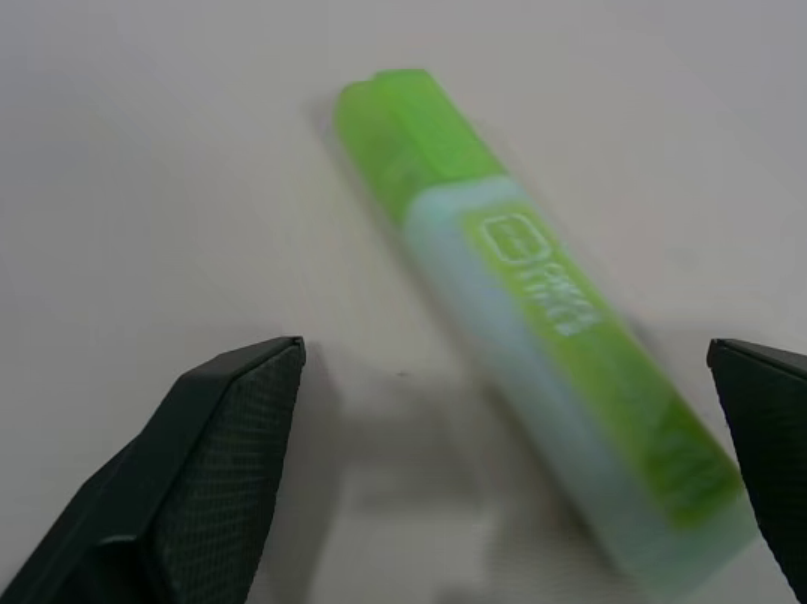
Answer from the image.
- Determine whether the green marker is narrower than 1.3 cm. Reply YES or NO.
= NO.
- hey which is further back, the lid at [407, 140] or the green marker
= lid
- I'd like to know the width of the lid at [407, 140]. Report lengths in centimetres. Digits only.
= 2.3
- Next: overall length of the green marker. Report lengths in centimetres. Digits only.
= 11.2
